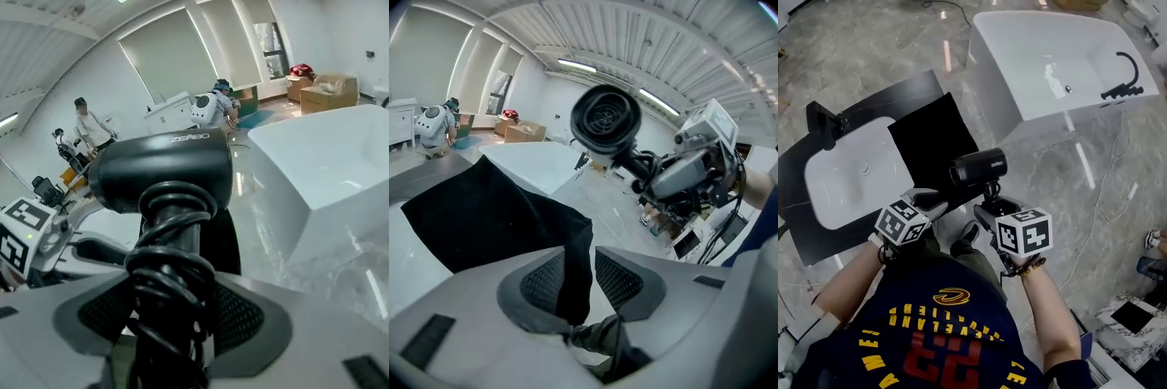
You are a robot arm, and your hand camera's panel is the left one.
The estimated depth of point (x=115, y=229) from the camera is 0.54 meters.
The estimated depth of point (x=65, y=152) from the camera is 2.61 meters.
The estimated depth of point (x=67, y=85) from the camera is 2.10 meters.
